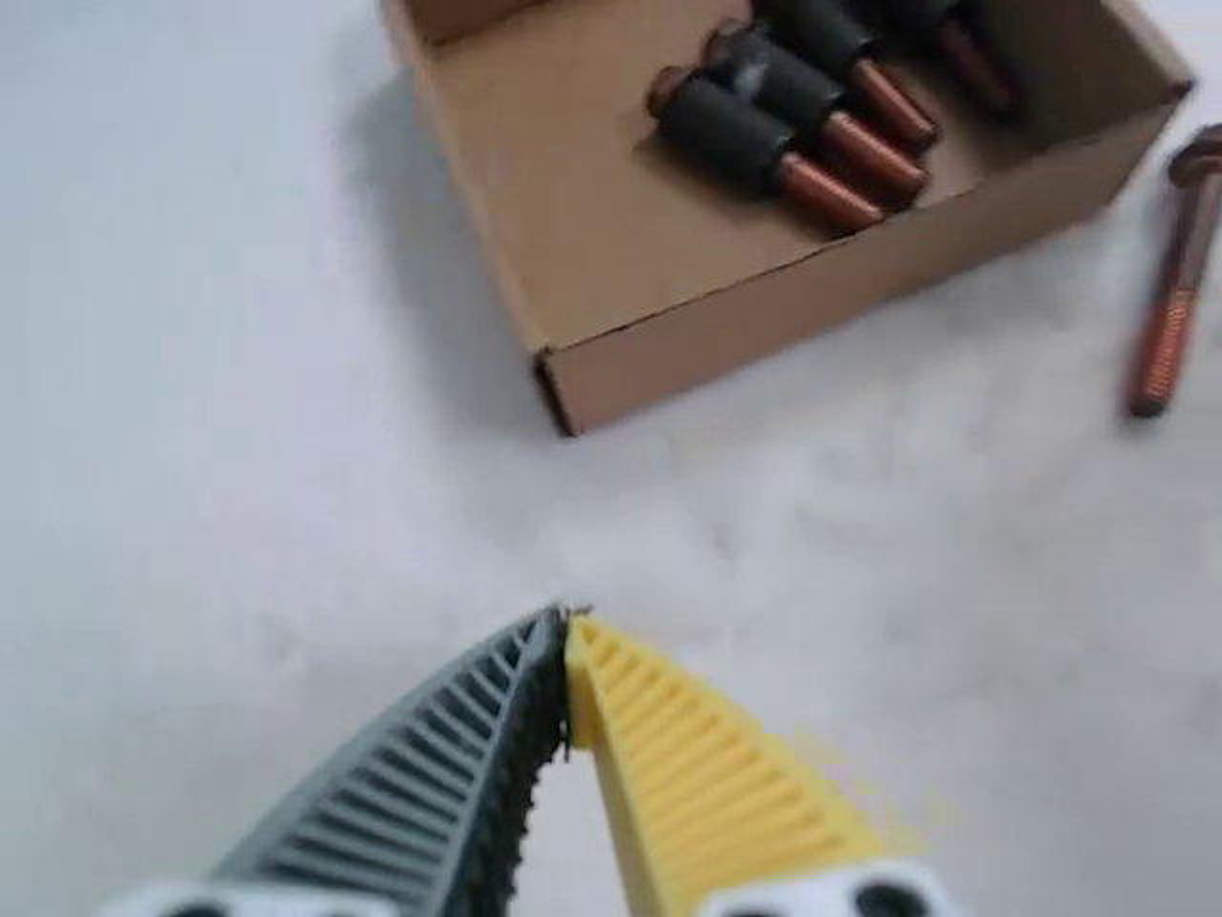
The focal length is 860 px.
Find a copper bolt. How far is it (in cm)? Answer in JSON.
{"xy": [1194, 170], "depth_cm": 21.3}
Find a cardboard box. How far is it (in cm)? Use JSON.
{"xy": [646, 281], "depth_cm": 23.6}
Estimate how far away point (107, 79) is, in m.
0.313
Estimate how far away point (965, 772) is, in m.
0.183
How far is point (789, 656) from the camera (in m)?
0.198
